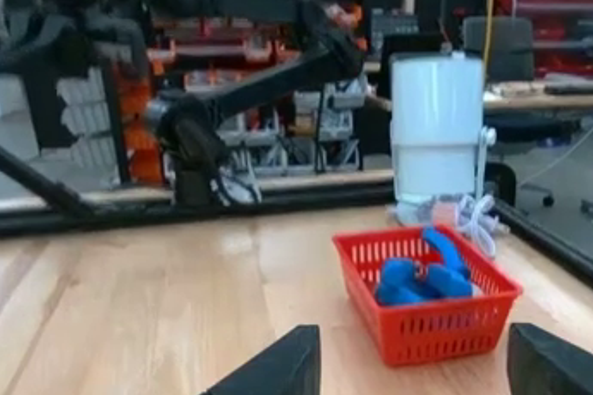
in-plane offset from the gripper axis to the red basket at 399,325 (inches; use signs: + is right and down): 0.6, 5.2
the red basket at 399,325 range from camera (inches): 15.5
